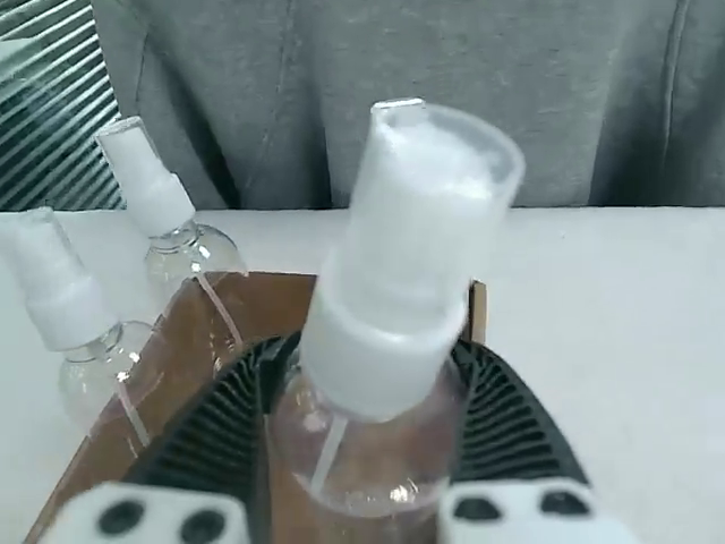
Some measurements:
The spot at column 607, row 56 sits 31.5 cm from the camera.
The z-distance from the camera to the spot at column 309, row 188 is 43.0 cm.
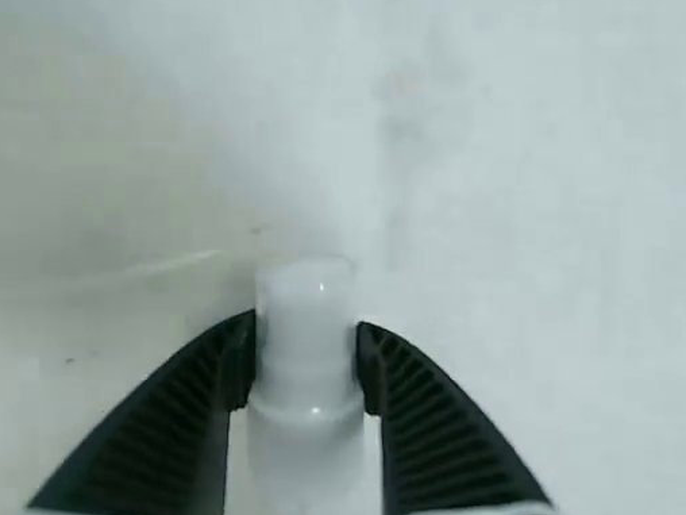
The spot at column 493, row 508 sits 8.4 cm from the camera.
The z-distance from the camera to the spot at column 78, row 133 is 12.7 cm.
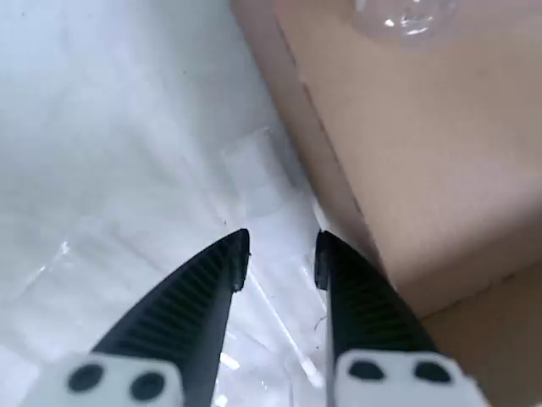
The spot at column 3, row 366 sits 14.4 cm from the camera.
The z-distance from the camera to the spot at column 398, row 314 is 9.8 cm.
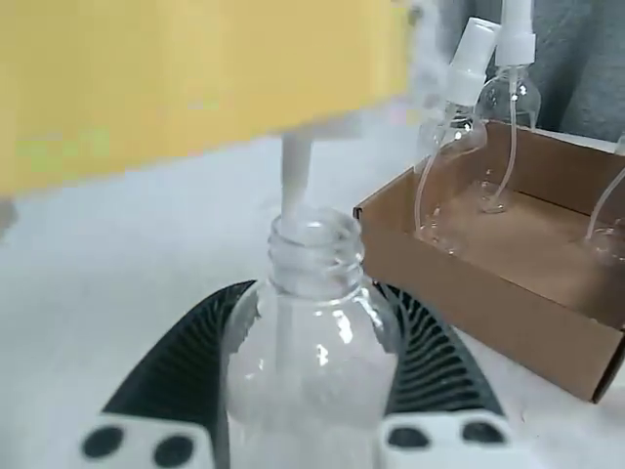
The spot at column 583, row 336 sits 21.9 cm from the camera.
The z-distance from the camera to the spot at column 124, row 324 is 29.8 cm.
